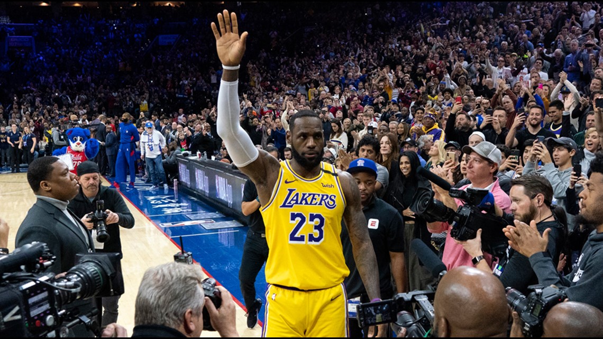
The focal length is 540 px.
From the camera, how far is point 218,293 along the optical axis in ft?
7.88

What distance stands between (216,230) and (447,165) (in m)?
6.12

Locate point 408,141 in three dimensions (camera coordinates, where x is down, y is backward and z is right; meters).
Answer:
(-0.37, -7.12, 1.41)

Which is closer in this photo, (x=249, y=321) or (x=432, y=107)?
(x=249, y=321)

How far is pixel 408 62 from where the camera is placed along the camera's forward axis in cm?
1633

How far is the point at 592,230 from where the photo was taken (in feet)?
12.7

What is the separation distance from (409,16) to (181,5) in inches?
593

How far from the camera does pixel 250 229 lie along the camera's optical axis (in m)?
5.63

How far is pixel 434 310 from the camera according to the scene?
7.00ft

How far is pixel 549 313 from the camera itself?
214 centimetres

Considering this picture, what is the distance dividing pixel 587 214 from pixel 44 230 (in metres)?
3.35

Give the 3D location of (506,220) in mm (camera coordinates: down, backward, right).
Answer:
(326, -3436, 1300)

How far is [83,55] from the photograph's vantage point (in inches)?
1145

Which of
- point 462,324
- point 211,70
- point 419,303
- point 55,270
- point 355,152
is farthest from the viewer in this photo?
point 211,70

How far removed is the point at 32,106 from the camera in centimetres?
2512

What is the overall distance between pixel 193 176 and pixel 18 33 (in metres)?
22.4

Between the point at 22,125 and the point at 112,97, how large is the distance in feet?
18.1

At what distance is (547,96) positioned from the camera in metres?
9.79

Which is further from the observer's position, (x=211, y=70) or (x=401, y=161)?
(x=211, y=70)

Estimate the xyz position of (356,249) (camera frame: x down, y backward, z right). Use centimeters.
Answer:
(51, -346, 35)

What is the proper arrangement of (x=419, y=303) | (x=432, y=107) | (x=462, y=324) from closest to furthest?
1. (x=462, y=324)
2. (x=419, y=303)
3. (x=432, y=107)

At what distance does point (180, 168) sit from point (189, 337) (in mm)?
13212

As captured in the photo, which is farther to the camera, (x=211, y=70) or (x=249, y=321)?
(x=211, y=70)
